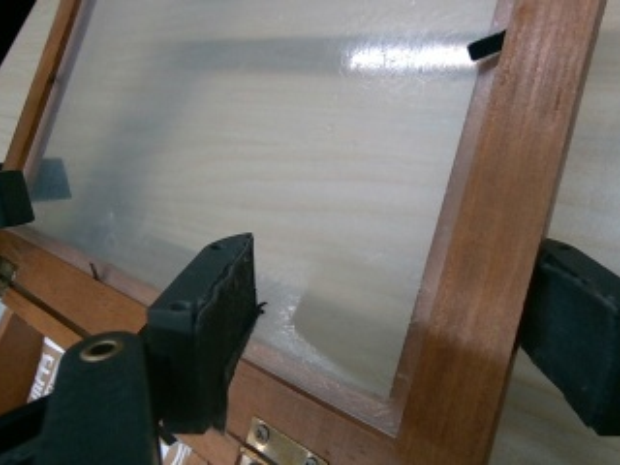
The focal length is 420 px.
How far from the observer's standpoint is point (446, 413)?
0.251 ft

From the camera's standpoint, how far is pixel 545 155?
79 millimetres

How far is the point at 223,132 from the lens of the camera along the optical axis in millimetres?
235

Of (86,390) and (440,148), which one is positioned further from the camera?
(440,148)

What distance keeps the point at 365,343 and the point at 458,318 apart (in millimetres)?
78

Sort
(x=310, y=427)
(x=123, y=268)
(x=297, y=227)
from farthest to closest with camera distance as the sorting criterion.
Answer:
(x=123, y=268)
(x=297, y=227)
(x=310, y=427)

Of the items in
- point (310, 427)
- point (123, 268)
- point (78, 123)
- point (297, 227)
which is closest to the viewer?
point (310, 427)

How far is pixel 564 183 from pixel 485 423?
9.8 centimetres

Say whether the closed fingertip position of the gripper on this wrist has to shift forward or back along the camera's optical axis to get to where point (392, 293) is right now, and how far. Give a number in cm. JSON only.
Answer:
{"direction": "forward", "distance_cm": 4.4}

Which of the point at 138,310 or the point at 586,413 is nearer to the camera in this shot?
the point at 586,413

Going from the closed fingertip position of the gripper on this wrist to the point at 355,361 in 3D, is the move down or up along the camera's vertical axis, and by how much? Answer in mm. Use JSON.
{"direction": "down", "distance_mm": 41}

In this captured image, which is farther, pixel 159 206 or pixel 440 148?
pixel 159 206

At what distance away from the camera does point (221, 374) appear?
0.08 meters

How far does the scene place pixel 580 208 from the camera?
130 mm

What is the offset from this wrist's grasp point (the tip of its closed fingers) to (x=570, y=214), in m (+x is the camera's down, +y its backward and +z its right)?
(-0.013, -0.020, 0.067)

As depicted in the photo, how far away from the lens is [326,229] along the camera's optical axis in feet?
0.59

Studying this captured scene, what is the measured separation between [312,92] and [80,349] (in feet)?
0.57

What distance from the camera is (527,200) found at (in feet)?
0.26

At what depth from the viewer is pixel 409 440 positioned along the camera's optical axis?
0.256ft

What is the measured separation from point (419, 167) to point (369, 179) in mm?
22

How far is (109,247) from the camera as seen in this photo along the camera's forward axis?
254 mm

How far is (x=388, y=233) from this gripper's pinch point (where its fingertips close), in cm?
5.4

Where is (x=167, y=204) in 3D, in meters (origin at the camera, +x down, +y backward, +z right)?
(-0.016, -0.239, -0.078)

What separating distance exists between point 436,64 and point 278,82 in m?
0.09

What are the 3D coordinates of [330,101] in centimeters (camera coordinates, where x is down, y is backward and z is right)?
(-6.3, -20.2, 1.0)

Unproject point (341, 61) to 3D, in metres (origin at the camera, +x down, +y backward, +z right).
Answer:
(-0.085, -0.207, 0.016)
